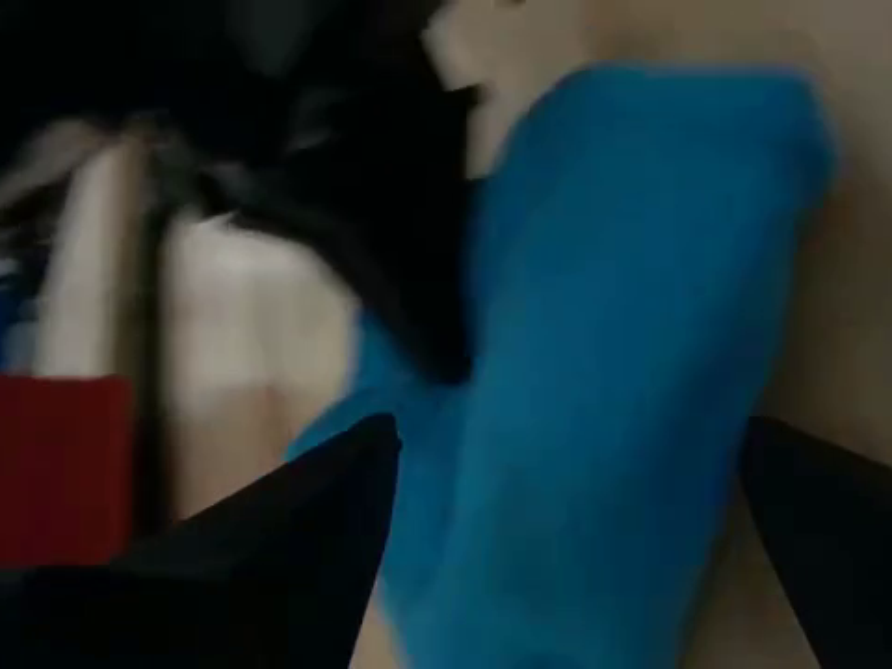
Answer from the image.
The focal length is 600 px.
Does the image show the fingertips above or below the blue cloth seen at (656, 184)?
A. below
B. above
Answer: A
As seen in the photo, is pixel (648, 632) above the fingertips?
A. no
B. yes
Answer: A
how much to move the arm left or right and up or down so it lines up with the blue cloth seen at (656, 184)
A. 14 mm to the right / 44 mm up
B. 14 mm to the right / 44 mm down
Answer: A
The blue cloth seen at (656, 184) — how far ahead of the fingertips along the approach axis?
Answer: 24 mm.
